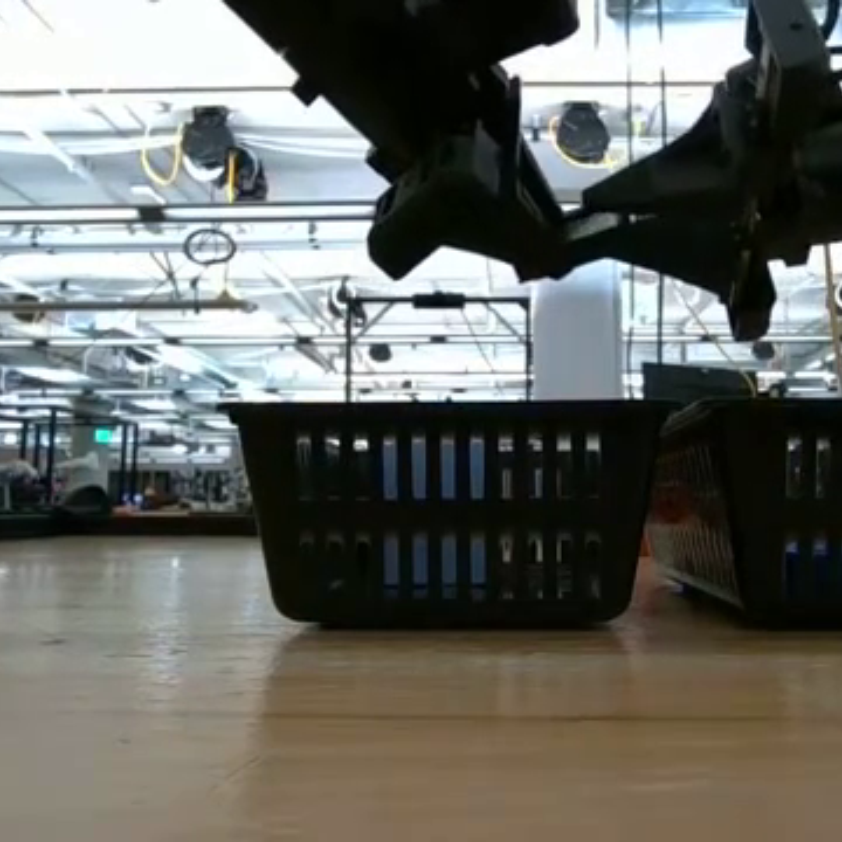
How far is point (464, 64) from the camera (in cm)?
30.9
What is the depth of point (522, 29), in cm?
29.7
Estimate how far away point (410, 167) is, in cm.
29.2
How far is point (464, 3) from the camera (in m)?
0.292
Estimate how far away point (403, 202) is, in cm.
27.8
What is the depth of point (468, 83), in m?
0.307
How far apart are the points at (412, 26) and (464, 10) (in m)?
0.021
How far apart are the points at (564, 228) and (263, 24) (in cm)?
17.1
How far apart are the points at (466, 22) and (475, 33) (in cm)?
0.5
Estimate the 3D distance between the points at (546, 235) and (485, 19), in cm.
9.7
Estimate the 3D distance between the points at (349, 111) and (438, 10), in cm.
5.6
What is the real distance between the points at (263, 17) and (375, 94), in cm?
5.0
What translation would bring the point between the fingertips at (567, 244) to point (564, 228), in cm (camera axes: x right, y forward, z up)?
0.0, 1.0, 1.1
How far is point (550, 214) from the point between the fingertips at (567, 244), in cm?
1.9
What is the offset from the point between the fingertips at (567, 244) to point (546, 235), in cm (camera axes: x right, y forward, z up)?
-1.3, -3.3, -0.3
